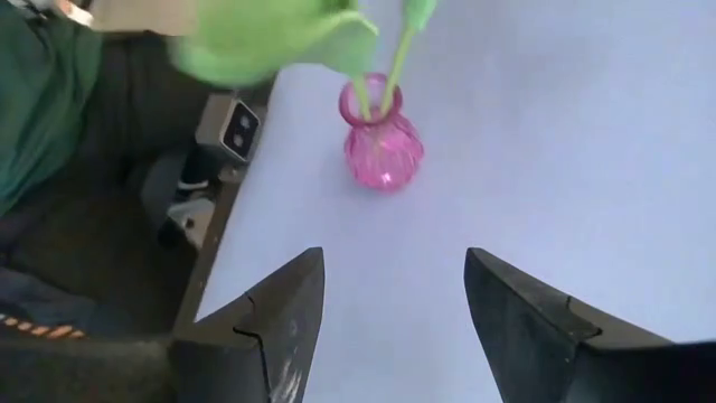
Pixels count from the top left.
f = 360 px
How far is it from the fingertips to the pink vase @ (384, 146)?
~145 millimeters
